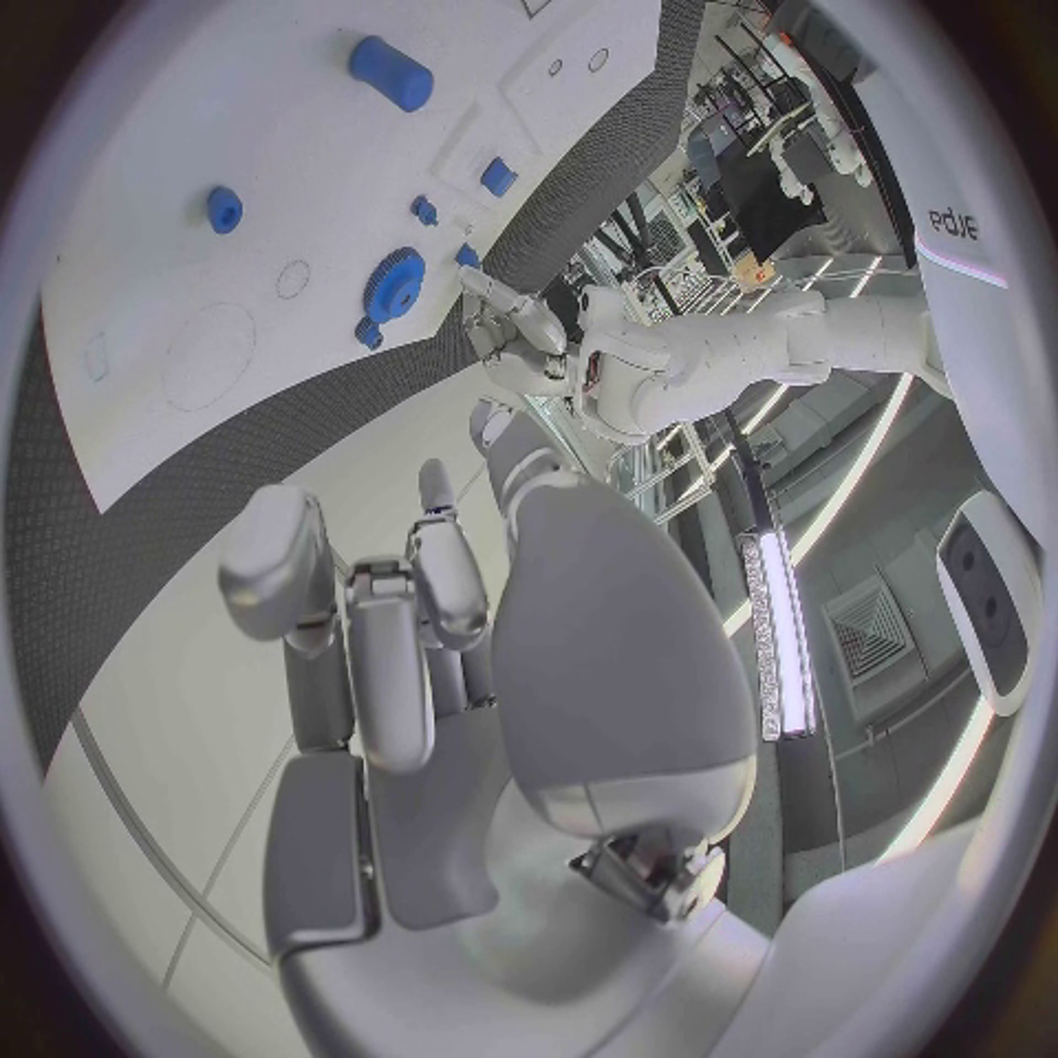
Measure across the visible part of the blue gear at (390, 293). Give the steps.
Physical size ≈ 5.9 cm
Opposite edges: (377, 320), (413, 249)
Apparent size = sqrt((413 - 377)^2 + (320 - 249)^2) = 80 px
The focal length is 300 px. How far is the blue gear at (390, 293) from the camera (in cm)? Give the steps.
Depth = focal length * physical size / apparent size = 300 * 5.9 / 80 = 22.1 cm
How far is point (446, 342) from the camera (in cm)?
46.3
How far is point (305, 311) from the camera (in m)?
0.161
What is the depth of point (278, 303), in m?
0.133
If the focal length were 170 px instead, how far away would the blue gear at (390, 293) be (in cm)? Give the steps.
Depth = focal length * physical size / apparent size = 170 * 5.9 / 80 = 12.5 cm
